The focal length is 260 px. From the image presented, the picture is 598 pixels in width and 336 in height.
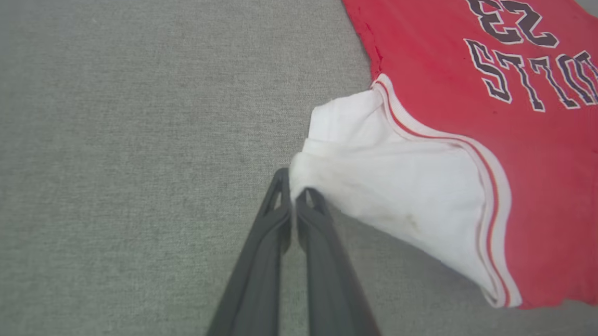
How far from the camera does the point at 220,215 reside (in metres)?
0.151

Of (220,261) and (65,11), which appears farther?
(65,11)

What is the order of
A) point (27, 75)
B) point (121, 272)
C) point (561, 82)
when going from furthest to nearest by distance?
point (561, 82), point (27, 75), point (121, 272)

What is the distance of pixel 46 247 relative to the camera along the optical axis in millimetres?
138

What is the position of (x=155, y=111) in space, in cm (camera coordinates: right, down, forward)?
(-9.6, -3.8, 16.9)

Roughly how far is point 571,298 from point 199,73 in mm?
294

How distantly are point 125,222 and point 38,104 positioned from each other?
0.363ft

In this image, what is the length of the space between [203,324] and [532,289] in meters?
0.194

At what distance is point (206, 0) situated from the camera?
0.219 m

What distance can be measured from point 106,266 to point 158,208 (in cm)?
3.9

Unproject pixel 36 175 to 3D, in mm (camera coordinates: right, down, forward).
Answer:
(-159, 4, 150)

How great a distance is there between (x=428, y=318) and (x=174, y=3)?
303 mm

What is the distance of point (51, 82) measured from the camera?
0.173 meters

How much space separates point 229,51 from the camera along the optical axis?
7.64 inches

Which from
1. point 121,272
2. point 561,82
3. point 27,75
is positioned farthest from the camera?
point 561,82

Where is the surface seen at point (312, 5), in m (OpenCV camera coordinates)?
(0.012, -0.151, 0.227)

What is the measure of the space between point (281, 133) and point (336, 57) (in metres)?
0.084

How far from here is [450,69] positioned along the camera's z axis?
20.7cm

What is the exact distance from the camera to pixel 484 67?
212 millimetres

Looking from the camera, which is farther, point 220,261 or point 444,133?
point 444,133

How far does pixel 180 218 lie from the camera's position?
14.9cm

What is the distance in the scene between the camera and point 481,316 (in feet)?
0.482

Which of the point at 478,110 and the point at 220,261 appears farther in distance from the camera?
the point at 478,110
